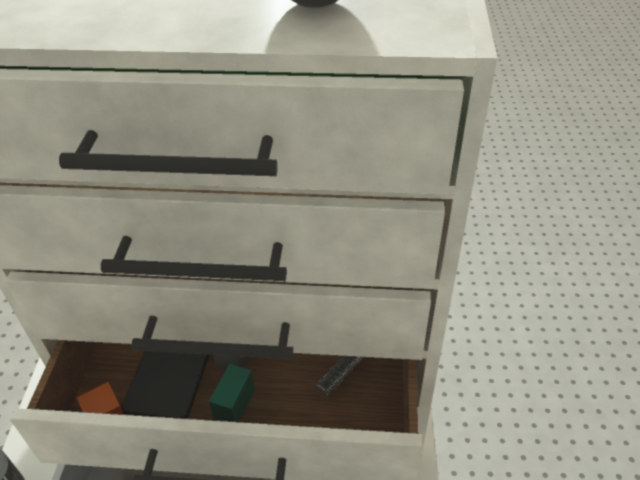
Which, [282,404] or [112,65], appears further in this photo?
[282,404]

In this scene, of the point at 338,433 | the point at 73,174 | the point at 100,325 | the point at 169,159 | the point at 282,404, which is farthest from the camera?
the point at 282,404

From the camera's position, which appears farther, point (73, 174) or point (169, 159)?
point (73, 174)

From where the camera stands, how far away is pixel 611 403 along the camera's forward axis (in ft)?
5.453

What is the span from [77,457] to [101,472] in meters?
0.127

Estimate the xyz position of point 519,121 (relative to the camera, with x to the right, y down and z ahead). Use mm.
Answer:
(798, -474, 2560)

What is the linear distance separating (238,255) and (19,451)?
1.541 feet

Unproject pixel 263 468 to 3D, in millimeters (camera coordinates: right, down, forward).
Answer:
(-54, 220, 616)

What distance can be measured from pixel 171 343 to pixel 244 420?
0.158 meters

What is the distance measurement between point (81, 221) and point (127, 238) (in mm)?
38

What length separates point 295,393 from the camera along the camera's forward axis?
696 mm

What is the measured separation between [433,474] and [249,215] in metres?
0.437

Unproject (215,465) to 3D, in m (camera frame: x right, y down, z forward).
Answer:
(-0.101, 0.218, 0.620)

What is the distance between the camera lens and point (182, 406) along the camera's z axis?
2.227ft

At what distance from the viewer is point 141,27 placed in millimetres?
433

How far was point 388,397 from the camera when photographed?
2.265 ft

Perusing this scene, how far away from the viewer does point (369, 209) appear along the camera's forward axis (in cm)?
47.4

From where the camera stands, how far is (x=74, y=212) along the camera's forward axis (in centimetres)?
50.1

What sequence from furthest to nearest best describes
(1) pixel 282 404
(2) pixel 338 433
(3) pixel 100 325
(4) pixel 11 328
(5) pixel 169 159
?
(4) pixel 11 328 → (1) pixel 282 404 → (3) pixel 100 325 → (2) pixel 338 433 → (5) pixel 169 159

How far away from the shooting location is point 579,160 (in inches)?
93.53

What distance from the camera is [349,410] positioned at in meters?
0.680

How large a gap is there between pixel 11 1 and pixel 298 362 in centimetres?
45.2

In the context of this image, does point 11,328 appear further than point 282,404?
Yes
